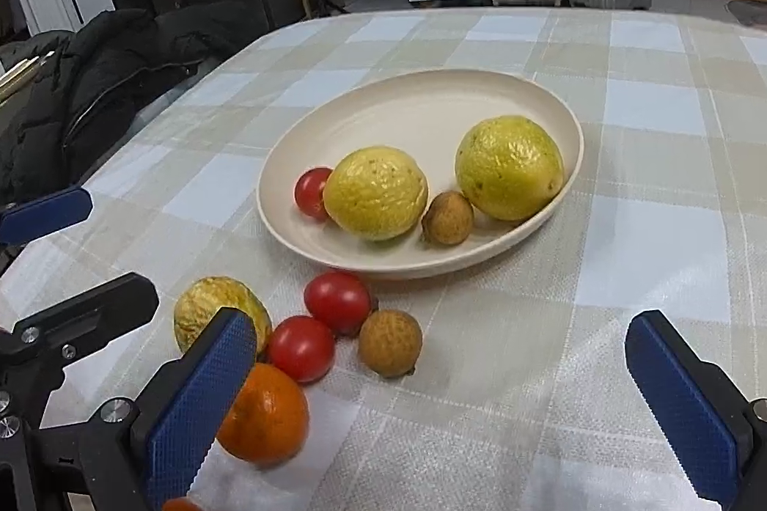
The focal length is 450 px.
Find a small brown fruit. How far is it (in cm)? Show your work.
Location: (446, 225)
Opposite edges: (441, 244), (455, 191)
Span in pixels = √((455 − 441)² + (244 − 191)²) = 55 px
True span ≈ 2.8 cm
Depth = focal length × true span ÷ span in pixels = 450 × 2.8 ÷ 55 = 22.9 cm
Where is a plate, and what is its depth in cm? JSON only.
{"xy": [421, 112], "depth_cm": 34.6}
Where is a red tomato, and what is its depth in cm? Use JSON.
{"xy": [300, 347], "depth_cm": 17.5}
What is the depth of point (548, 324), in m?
0.196
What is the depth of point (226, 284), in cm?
18.2
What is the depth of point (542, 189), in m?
0.215
